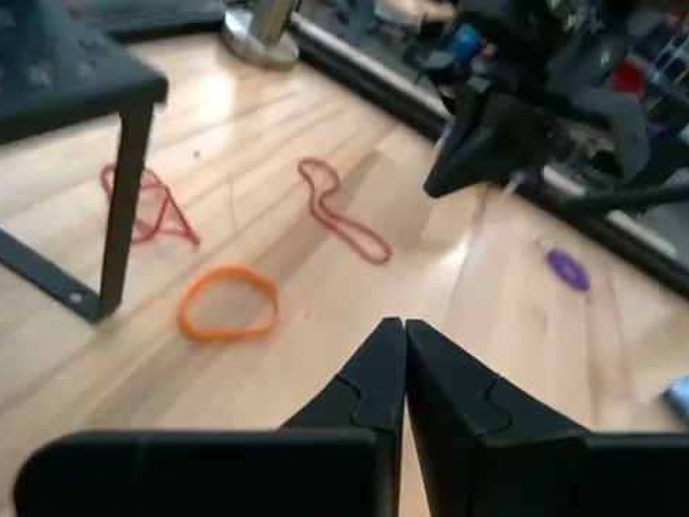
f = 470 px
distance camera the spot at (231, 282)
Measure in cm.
29.6
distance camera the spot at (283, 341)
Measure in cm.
27.9
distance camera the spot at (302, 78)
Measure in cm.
58.8
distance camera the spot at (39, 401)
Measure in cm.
20.3
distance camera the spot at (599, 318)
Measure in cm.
45.7
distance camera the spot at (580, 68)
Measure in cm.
28.5
